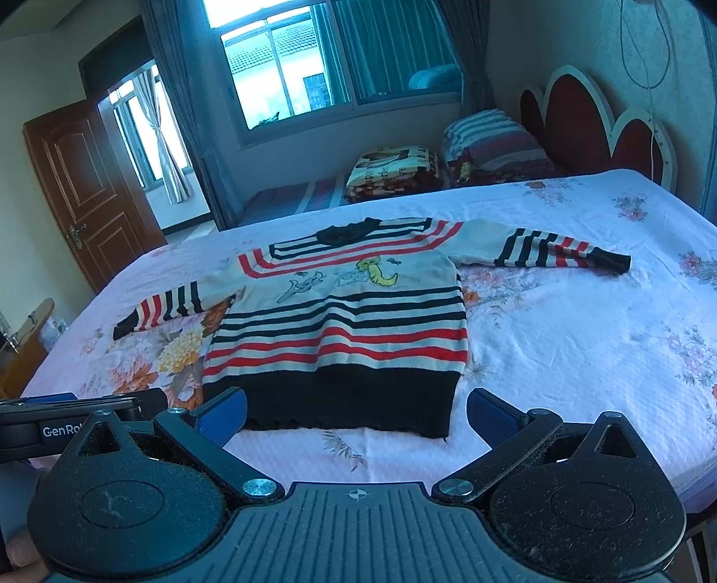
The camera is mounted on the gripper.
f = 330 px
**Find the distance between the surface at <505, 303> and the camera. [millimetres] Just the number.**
483

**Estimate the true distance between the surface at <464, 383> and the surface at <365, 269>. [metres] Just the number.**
0.324

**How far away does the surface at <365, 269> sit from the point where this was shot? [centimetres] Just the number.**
64.6

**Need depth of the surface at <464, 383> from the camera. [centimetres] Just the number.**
39.6

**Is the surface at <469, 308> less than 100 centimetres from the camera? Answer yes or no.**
Yes

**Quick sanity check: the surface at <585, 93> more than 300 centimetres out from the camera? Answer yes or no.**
No

